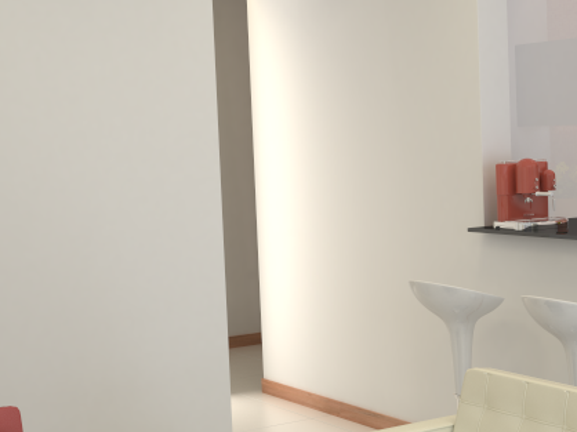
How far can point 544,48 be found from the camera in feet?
21.1

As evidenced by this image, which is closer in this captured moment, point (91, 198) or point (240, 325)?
point (91, 198)

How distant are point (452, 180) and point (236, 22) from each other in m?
4.02

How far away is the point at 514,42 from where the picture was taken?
20.7 feet

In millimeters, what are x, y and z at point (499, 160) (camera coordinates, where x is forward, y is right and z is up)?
(6071, 1053, 276)

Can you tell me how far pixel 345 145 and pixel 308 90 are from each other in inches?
20.1

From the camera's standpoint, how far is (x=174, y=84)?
5771 millimetres

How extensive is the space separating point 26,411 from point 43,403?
8cm

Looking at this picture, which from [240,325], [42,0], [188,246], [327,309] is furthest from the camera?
[240,325]

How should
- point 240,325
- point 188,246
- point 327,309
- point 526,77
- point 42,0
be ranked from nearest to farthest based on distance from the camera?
point 42,0
point 188,246
point 526,77
point 327,309
point 240,325

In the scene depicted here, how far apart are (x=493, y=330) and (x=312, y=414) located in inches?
69.2

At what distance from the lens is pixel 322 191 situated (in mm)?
7320

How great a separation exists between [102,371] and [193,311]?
525mm

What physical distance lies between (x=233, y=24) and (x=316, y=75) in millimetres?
2674

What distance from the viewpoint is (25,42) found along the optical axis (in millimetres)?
5401

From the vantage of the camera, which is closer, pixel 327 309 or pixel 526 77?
pixel 526 77

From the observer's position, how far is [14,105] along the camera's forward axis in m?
5.39

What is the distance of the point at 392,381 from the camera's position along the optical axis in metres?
6.82

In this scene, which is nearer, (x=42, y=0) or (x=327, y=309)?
(x=42, y=0)

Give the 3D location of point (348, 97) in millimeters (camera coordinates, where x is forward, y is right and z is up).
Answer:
(7005, 346, 681)

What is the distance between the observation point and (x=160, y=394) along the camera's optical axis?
579 cm

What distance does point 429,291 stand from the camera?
5.53 metres

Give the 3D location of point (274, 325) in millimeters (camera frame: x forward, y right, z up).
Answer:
(7948, -93, -709)
